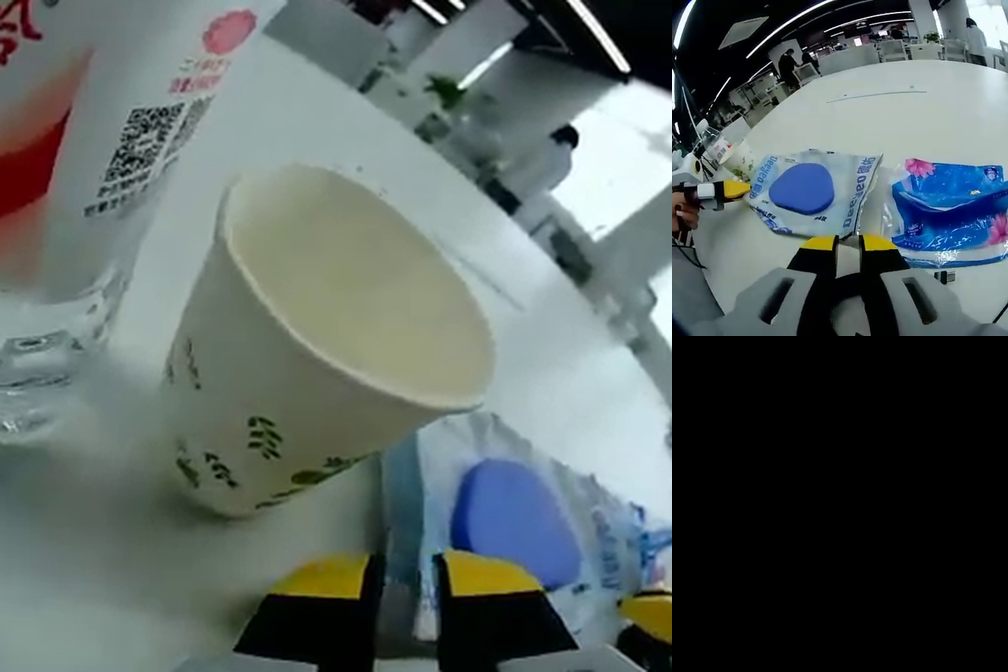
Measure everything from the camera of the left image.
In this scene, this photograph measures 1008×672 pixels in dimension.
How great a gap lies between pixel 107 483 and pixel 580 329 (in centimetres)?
82.9

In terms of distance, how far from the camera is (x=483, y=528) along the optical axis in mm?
156

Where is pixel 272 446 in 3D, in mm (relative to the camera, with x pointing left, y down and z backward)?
(12, 20, -75)

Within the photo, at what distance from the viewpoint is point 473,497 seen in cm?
16.6

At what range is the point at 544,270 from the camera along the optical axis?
820mm

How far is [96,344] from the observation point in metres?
0.088

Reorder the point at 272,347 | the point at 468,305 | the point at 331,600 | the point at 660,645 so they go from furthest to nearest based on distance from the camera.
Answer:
1. the point at 660,645
2. the point at 468,305
3. the point at 331,600
4. the point at 272,347

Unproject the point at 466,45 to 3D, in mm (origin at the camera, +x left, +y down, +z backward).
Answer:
(-1498, -3848, -4237)

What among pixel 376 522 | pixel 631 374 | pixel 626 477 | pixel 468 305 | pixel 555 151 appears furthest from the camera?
pixel 555 151

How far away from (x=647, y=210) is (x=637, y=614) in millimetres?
3262

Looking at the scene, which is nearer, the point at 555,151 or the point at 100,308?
the point at 100,308

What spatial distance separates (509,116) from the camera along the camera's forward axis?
4.101 metres

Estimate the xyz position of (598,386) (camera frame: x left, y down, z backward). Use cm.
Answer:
(-39.5, 6.8, -53.2)

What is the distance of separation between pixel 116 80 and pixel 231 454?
0.229 ft

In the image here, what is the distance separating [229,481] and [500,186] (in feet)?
10.657

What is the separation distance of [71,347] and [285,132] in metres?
0.339

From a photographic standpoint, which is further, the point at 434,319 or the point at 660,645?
the point at 660,645

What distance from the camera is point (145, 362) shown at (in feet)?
0.427

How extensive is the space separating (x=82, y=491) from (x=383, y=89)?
3.122 metres

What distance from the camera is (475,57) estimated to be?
4334mm

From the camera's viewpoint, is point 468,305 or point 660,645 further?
point 660,645

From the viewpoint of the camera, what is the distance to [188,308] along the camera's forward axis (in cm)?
7.7

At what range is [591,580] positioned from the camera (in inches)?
7.27
